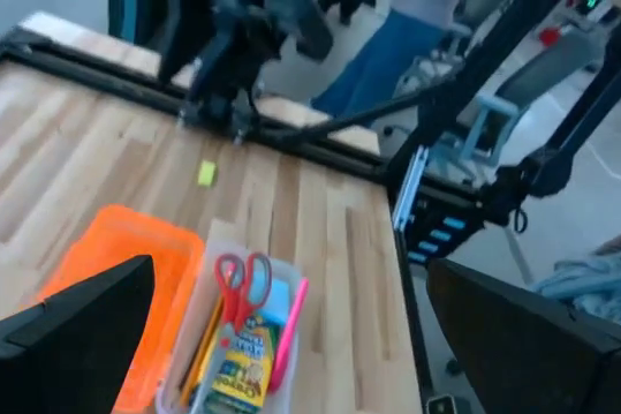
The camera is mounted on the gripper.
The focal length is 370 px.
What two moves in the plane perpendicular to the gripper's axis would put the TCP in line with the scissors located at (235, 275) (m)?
Move the gripper 0.047 m to the left and 0.172 m down.
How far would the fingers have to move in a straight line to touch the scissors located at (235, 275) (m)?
Estimated at 0.352 m.
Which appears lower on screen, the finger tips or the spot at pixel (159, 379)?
In the image, the spot at pixel (159, 379) appears lower than the finger tips.
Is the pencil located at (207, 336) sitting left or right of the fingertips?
Left, I think.
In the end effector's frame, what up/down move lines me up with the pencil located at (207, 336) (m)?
For the arm to point straight at the pencil located at (207, 336), its up/down shift in the end effector's frame is 0.222 m down.
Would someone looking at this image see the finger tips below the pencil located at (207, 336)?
No.
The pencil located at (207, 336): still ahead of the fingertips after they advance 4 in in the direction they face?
yes
